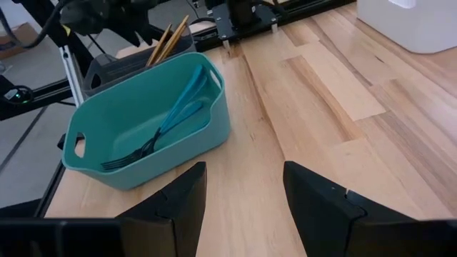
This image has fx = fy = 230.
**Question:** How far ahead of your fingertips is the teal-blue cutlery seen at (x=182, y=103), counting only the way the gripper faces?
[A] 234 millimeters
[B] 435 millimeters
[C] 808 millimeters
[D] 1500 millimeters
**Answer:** [A] 234 millimeters

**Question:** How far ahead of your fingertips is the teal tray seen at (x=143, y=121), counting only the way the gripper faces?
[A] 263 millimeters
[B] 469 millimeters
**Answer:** [A] 263 millimeters

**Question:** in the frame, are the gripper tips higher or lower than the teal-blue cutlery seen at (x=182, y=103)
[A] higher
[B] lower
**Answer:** [B] lower

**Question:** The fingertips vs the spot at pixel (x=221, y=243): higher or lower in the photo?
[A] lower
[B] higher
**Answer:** [B] higher

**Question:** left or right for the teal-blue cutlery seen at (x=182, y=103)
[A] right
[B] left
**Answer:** [B] left

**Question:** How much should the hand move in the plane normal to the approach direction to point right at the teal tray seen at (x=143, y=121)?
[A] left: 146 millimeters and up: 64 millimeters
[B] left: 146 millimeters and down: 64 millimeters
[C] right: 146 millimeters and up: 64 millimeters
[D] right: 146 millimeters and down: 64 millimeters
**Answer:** [B] left: 146 millimeters and down: 64 millimeters

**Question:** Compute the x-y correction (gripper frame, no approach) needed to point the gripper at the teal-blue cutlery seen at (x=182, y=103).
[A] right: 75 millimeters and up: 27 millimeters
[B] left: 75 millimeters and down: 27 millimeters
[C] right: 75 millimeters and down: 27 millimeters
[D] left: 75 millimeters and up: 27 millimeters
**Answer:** [B] left: 75 millimeters and down: 27 millimeters

